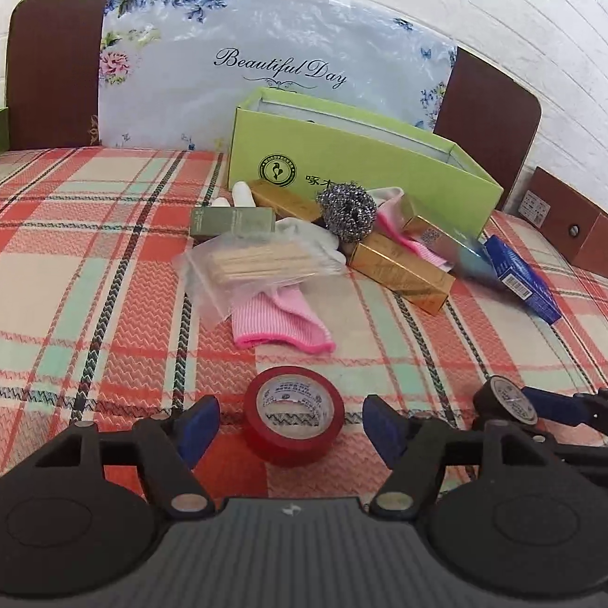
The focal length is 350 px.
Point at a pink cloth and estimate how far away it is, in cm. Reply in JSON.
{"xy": [281, 315], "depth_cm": 21.0}
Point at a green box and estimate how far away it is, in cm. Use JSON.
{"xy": [297, 142], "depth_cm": 28.9}
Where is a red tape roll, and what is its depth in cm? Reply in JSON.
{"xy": [273, 393], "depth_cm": 17.1}
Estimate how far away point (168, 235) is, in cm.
26.0
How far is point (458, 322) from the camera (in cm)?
25.9
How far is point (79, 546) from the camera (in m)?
0.041
